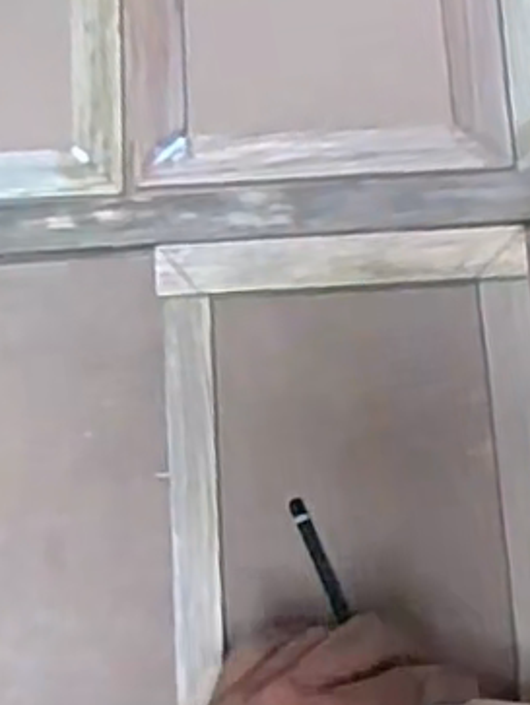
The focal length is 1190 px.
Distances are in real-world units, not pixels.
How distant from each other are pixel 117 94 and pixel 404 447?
25.3cm

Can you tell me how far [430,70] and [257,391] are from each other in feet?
0.683

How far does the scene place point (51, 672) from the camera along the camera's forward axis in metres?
0.607

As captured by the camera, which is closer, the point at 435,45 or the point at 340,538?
the point at 340,538

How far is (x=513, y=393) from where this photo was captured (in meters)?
0.626

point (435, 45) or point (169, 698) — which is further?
point (435, 45)

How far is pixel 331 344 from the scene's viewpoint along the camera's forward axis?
63.7 cm

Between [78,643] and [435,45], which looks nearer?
[78,643]

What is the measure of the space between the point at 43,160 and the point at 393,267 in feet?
0.662

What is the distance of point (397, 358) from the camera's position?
63.5 cm

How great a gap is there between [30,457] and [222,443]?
0.342ft

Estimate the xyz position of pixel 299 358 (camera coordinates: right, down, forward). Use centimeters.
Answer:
(1.9, 0.3, 63.6)

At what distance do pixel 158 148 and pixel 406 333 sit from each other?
170 mm

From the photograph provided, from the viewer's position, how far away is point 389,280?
0.639m

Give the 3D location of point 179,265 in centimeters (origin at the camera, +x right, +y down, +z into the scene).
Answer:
(-4.6, -4.7, 64.6)

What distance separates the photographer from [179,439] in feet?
2.056

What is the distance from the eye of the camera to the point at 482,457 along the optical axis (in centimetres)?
62.0

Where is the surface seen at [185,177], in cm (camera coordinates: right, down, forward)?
(-4.3, -9.5, 65.6)

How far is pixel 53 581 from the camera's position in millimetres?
618

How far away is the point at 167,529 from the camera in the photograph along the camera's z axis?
0.614m

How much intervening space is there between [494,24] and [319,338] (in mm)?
204
